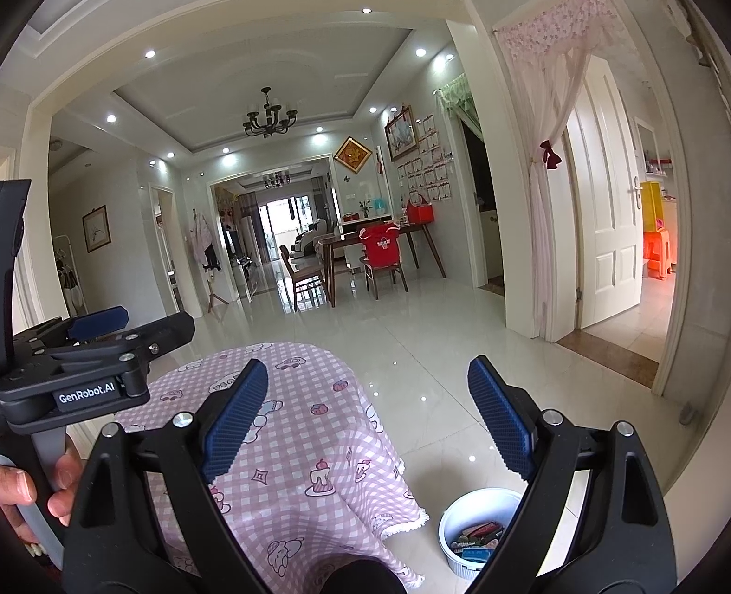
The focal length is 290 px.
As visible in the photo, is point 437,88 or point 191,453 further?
point 437,88

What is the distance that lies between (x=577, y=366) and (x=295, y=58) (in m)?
3.363

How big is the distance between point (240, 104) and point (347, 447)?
12.186 ft

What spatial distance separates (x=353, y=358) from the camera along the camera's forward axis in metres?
2.008

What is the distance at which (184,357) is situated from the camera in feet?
8.263

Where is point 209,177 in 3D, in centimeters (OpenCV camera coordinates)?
(-262.6, -196.3, 396.5)

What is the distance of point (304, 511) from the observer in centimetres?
27.2

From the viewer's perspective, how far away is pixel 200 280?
409.4 cm

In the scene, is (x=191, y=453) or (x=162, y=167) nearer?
(x=191, y=453)

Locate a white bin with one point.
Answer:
[473,531]

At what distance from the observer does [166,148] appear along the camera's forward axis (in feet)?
9.470

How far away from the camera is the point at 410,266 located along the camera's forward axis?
4160 mm

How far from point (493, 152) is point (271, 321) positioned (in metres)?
2.770

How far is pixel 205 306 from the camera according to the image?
415.7 centimetres

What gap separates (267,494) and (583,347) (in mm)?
1825

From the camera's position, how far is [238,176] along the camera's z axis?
413.4 centimetres

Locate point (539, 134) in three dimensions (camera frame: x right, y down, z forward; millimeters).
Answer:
(936, -862, 1143)

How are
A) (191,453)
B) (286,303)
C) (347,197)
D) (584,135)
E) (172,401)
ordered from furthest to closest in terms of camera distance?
1. (347,197)
2. (286,303)
3. (584,135)
4. (172,401)
5. (191,453)
